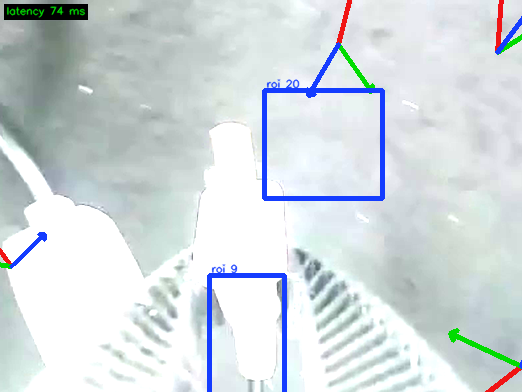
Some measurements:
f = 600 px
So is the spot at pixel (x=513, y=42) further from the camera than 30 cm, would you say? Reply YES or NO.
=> NO
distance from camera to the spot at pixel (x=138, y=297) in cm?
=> 10.7
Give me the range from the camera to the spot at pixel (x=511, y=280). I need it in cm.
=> 19.0
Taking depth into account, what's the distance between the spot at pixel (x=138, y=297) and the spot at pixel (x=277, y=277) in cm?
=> 2.7
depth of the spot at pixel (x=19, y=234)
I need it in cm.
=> 18.8
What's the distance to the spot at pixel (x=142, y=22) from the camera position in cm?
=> 19.5
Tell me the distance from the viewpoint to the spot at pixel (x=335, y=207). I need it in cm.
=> 19.2
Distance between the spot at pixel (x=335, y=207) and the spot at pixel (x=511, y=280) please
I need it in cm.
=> 6.1
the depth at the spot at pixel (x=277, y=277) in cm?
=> 11.8
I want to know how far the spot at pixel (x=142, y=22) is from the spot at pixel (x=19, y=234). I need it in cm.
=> 7.6
